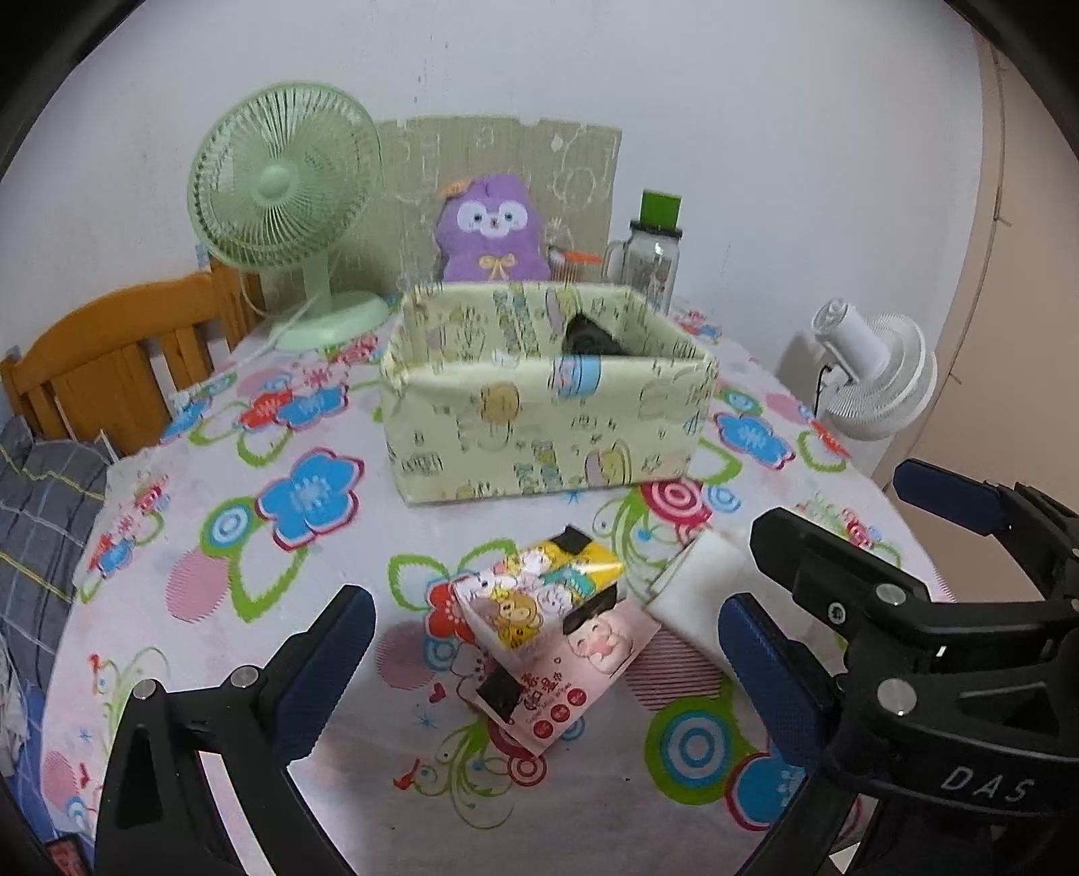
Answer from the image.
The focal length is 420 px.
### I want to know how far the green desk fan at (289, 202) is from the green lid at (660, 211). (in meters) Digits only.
0.44

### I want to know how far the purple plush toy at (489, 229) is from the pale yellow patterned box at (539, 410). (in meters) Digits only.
0.37

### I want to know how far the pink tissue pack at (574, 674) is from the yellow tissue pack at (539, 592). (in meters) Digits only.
0.04

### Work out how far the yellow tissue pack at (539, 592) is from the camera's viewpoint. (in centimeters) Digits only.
18

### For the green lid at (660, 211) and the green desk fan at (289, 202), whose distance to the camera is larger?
green lid

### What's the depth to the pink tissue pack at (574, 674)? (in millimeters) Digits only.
176

